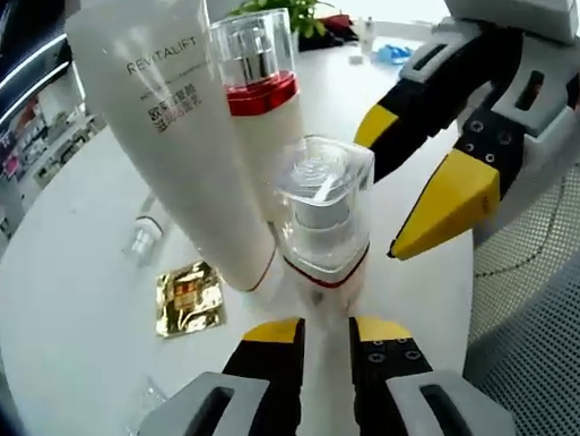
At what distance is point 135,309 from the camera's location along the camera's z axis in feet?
0.58

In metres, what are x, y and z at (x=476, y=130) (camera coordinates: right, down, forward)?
(0.065, -0.031, 0.062)

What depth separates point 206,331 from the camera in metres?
0.16

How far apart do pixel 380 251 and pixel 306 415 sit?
132 mm

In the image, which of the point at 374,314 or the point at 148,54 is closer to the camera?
the point at 148,54

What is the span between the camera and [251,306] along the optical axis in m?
0.17

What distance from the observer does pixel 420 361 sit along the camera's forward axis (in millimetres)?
60

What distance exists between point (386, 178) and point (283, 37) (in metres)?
0.18

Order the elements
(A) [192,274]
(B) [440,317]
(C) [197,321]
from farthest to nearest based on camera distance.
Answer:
(A) [192,274] > (C) [197,321] > (B) [440,317]

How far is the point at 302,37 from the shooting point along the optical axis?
813mm

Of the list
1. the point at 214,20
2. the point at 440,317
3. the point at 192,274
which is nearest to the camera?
the point at 214,20

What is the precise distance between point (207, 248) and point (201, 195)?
0.096ft

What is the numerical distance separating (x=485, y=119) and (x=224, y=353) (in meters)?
0.20

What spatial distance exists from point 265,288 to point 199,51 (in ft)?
0.45

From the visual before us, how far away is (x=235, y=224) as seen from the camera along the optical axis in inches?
4.28

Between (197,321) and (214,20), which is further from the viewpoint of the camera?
(197,321)

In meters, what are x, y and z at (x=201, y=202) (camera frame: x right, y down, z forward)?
(-0.034, -0.006, 0.089)

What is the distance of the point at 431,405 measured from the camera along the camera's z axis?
4.1 cm

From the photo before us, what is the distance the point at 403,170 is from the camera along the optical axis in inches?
9.32

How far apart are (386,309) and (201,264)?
0.502ft

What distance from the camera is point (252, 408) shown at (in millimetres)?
48

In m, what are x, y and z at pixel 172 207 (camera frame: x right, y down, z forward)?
(-0.045, -0.004, 0.084)

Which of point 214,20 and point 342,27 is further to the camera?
point 342,27
